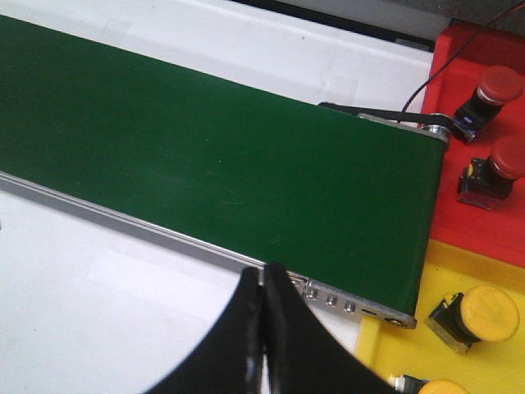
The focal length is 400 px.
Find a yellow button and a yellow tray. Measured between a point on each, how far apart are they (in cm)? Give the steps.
Yellow button: pixel (489, 312), depth ~ 27.9 cm
Yellow tray: pixel (490, 368), depth ~ 33.1 cm
Difference in the image plane ~ 6.9 cm
Depth difference = 33.1 - 27.9 = 5.2 cm
Straight-line distance = sqrt(difference in the image plane**2 + depth difference**2) = sqrt(6.9**2 + 5.2**2) = 8.6 cm
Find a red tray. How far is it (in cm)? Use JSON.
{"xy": [489, 233], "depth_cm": 37.4}
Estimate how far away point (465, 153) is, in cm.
40.8
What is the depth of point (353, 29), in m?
0.480
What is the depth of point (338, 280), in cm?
29.1
